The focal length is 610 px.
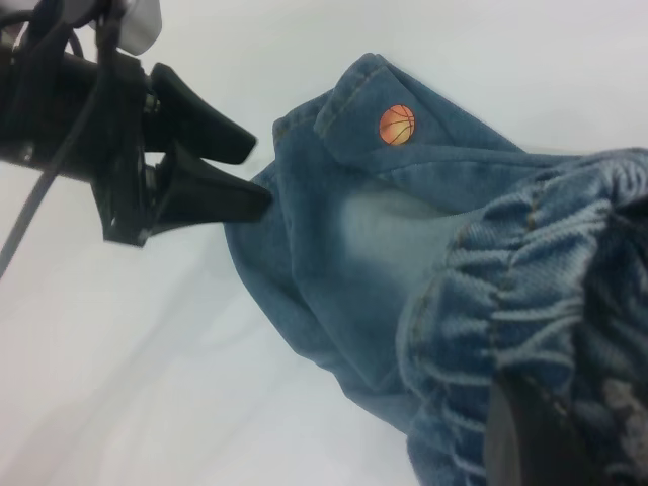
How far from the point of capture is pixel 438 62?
0.442 m

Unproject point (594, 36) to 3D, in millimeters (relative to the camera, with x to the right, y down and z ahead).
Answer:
(172, -132, 387)

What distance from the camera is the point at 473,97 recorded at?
16.44 inches

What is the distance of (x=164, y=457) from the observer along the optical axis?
0.505 m

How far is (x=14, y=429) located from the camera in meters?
0.632

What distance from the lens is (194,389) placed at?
0.509 meters

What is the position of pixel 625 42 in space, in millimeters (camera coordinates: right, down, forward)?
(186, -125, 376)

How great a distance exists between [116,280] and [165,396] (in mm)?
145

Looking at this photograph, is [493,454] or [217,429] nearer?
[493,454]

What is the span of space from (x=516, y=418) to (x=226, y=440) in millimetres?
403

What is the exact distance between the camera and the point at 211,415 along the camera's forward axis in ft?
1.609

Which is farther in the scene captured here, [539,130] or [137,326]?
[137,326]

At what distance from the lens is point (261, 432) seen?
0.457 metres

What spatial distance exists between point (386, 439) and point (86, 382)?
32.6 cm

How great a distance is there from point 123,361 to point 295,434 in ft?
0.689

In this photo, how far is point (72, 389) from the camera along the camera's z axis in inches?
23.49

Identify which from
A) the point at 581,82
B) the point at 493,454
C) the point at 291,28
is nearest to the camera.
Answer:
the point at 493,454

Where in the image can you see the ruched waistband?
[527, 303]
